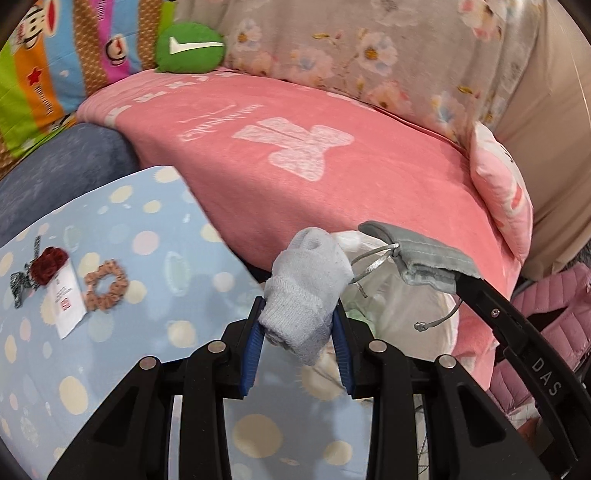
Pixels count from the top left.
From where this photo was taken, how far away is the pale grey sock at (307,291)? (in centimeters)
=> Approximately 10.3 cm.
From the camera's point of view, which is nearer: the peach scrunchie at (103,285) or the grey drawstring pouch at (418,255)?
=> The grey drawstring pouch is closer.
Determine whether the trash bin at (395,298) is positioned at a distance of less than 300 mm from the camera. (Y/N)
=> N
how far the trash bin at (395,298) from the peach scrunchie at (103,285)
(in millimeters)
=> My estimate is 484 mm.
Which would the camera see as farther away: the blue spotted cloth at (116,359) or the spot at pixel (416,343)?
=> The more distant is the spot at pixel (416,343).
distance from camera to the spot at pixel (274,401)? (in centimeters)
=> 21.5 cm from the camera.
